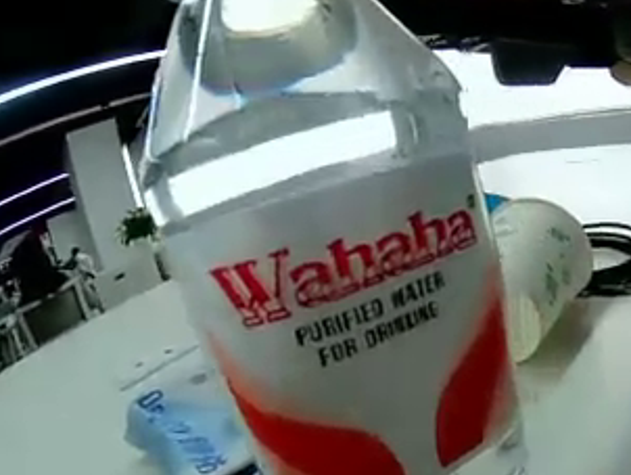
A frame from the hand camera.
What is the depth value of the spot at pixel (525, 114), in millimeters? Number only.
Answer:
2343
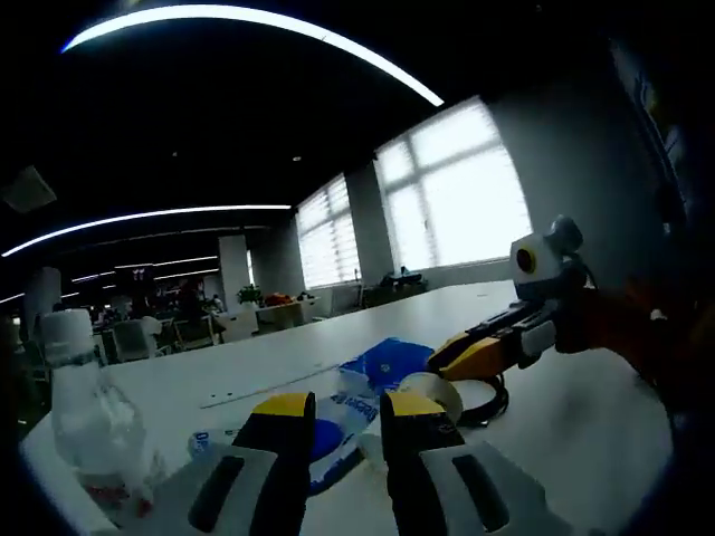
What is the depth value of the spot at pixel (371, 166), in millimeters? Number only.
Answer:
3118
